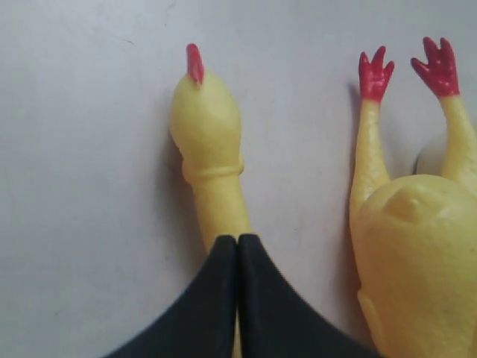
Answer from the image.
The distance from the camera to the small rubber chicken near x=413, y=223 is 0.199 m.
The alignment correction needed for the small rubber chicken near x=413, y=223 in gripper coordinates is 0.096 m right and 0.028 m down.
